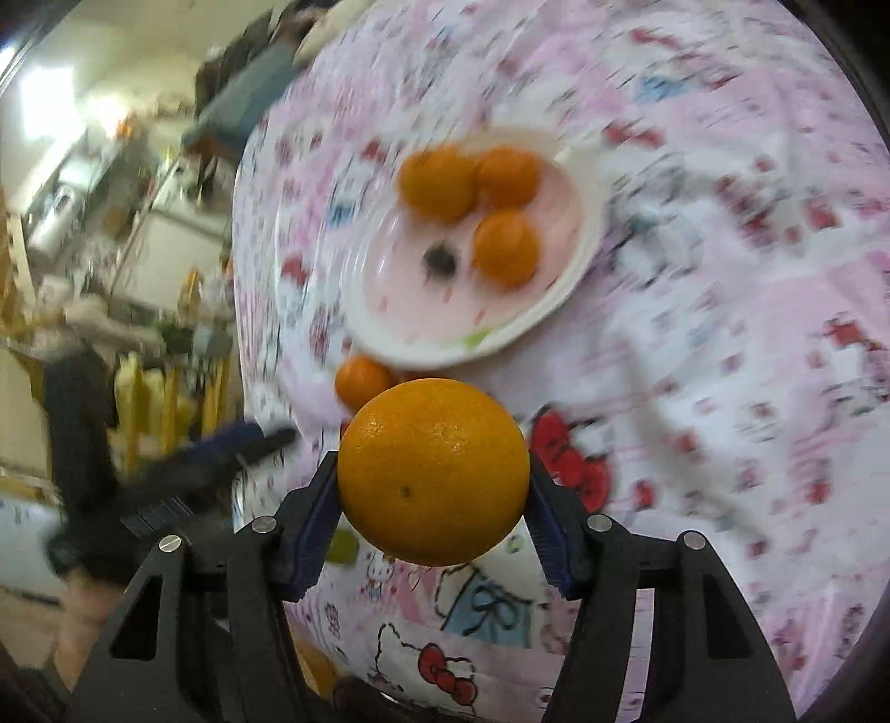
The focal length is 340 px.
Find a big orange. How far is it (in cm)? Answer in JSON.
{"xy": [434, 457], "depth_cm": 8.8}
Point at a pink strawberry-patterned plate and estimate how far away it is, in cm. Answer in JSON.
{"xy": [412, 317], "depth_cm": 23.5}
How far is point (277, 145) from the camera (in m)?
0.402
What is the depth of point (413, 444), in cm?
9.0
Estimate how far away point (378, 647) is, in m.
0.168
